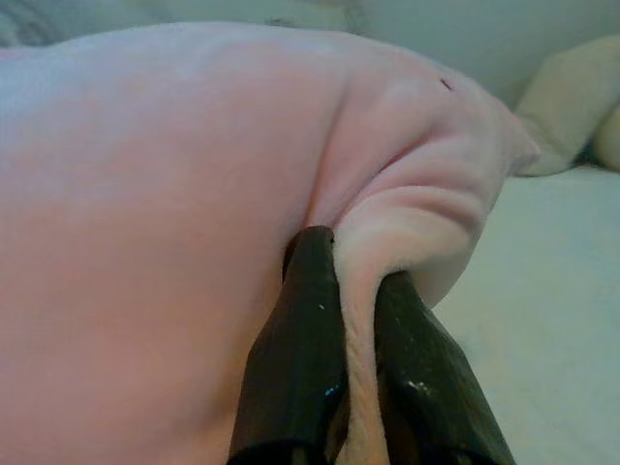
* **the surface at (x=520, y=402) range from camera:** 370 mm
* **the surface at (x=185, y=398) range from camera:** 73 mm
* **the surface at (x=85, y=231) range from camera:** 85 mm
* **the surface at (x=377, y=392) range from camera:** 60 mm
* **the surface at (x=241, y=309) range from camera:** 85 mm
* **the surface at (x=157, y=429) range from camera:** 70 mm
